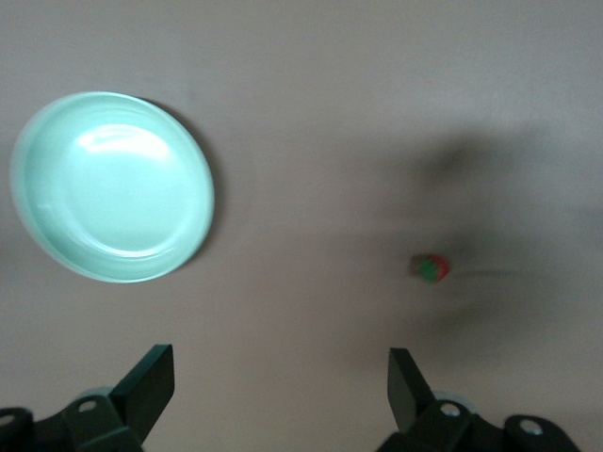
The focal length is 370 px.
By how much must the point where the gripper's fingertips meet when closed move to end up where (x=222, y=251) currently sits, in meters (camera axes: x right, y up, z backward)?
(-0.084, 0.037, -0.256)

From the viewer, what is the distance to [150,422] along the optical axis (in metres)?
0.128

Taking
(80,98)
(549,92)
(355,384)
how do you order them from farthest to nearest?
(355,384) → (549,92) → (80,98)

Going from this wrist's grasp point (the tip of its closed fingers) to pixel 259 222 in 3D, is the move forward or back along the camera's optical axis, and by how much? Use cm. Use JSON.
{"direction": "forward", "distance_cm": 24.9}

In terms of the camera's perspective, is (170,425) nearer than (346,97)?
No

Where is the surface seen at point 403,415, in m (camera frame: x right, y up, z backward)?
(0.034, -0.064, -0.125)

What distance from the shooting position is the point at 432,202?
41.2 centimetres

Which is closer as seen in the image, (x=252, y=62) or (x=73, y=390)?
(x=252, y=62)

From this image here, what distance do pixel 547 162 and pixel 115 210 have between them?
0.483 meters

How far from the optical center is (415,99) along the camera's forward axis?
383 millimetres

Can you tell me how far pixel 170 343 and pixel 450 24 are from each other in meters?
0.476

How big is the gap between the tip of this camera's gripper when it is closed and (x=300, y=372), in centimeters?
32.4

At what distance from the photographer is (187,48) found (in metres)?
0.364

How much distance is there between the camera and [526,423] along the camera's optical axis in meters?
0.097

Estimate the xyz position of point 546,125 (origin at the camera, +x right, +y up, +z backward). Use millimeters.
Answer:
(263, 113, -393)

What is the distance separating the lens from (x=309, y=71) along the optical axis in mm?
373

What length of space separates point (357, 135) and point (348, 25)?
107 millimetres

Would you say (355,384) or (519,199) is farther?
(355,384)

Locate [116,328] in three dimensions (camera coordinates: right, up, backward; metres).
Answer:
(-0.230, -0.120, -0.443)

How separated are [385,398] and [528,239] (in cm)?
26.9

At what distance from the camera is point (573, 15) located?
367mm

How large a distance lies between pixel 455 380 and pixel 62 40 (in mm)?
596

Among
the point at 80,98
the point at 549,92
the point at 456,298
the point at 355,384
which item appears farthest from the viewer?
the point at 355,384

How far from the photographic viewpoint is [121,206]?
1.308ft

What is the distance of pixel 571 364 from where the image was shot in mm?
475

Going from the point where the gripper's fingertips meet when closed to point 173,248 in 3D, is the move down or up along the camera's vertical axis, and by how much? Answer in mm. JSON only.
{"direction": "up", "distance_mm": 42}

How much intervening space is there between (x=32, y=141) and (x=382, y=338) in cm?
44.4
